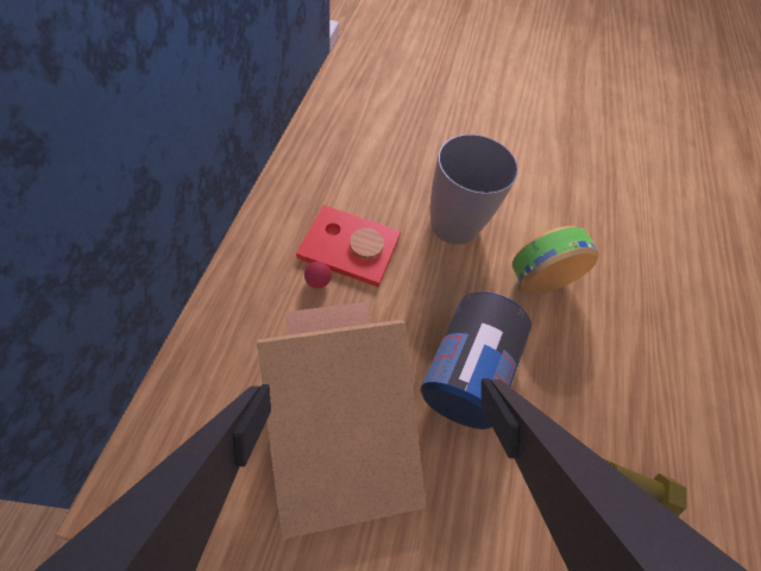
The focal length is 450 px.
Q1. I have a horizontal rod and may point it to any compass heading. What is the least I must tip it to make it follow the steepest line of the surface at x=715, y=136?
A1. 0 degrees

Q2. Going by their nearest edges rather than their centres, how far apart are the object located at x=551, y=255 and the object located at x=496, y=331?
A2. 2.0 inches

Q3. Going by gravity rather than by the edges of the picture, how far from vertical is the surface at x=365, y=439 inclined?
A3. 59 degrees

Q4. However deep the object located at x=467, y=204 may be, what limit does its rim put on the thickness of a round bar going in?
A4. 3.2 inches

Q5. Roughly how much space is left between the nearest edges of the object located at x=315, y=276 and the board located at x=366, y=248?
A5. 0.2 inches

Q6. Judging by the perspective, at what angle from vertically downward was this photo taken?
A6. 31 degrees

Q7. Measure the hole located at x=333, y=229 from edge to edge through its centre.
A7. 0.7 inches

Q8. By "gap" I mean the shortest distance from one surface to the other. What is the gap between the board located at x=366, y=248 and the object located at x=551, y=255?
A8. 5.2 inches

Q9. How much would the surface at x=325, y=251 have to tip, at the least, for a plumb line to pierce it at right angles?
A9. 0 degrees

